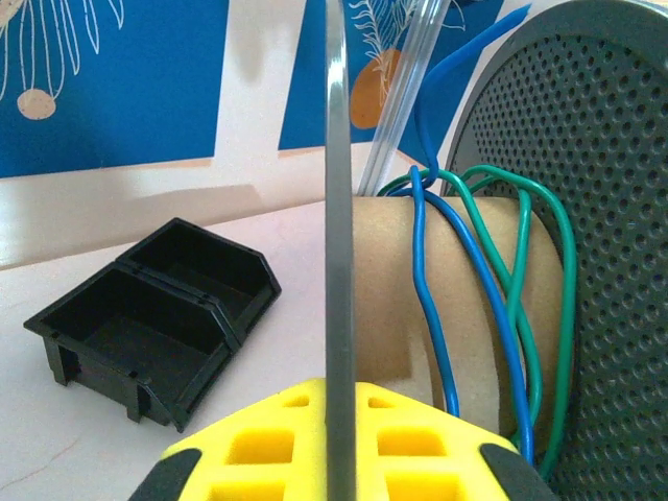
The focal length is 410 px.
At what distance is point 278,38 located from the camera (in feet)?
1.987

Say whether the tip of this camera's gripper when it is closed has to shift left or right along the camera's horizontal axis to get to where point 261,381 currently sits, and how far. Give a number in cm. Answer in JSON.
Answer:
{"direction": "left", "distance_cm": 9.1}

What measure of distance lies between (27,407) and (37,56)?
36.6 centimetres

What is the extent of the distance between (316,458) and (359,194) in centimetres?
94.1

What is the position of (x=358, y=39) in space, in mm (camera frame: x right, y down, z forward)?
(41, -363, 704)

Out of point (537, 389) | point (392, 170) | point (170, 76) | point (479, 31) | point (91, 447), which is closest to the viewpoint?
point (537, 389)

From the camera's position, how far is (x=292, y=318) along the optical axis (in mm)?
595

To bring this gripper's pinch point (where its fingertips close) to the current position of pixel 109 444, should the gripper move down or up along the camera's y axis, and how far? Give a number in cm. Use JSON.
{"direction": "down", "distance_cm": 15.7}

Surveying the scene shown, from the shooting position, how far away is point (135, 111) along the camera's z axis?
535 millimetres

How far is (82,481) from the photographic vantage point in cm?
37.0

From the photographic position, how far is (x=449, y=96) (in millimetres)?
784

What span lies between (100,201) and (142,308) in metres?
0.184

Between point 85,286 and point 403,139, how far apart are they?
0.664 m

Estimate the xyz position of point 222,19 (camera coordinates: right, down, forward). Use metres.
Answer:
(-0.148, -0.305, 0.538)

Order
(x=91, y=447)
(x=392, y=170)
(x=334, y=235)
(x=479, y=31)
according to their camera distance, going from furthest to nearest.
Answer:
(x=392, y=170) → (x=479, y=31) → (x=91, y=447) → (x=334, y=235)

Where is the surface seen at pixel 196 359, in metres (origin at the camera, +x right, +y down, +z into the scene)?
(-0.168, 0.134, 0.498)

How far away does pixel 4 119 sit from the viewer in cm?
44.9

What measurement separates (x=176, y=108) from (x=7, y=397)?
39.7 centimetres

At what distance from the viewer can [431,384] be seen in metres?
0.110

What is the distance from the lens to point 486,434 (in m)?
0.068

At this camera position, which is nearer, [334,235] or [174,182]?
[334,235]

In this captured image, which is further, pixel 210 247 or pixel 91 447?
pixel 210 247

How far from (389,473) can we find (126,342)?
0.511 m

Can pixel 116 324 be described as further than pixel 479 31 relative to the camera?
No

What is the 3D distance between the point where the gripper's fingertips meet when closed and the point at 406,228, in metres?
0.053

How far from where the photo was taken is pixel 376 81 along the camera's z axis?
795mm

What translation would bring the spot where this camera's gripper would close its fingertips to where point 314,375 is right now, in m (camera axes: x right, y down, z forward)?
(-0.027, 0.126, 0.433)
